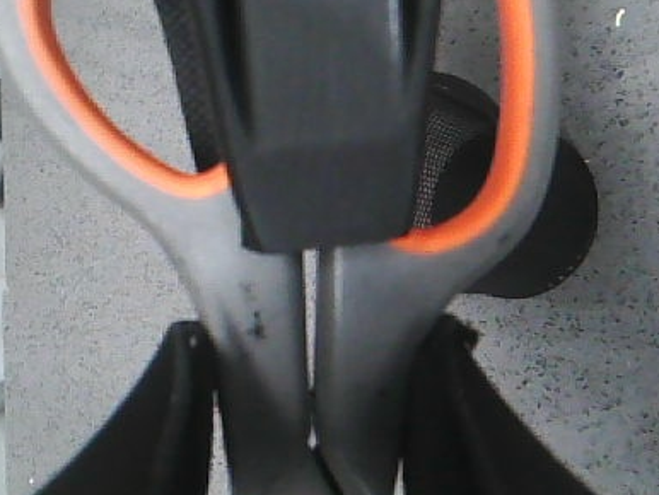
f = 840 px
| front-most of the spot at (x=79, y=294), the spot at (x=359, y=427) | The spot at (x=359, y=427) |
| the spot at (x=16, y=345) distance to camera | 24 in |
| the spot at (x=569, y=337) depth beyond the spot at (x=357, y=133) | 12 in |
